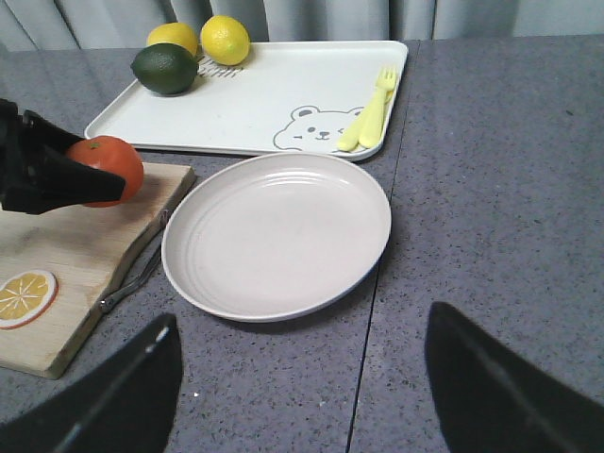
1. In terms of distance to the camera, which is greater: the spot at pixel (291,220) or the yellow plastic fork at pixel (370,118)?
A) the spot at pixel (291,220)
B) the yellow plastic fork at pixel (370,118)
B
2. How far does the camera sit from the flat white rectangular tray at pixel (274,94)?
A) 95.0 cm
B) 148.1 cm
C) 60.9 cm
C
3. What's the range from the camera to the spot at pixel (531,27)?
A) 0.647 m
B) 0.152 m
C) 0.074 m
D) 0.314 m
A
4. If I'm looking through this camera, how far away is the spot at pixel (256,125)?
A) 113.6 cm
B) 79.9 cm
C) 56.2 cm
C
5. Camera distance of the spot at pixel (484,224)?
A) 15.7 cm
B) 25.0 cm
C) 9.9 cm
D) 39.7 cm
D
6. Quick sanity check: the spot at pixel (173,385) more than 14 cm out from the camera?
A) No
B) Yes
A
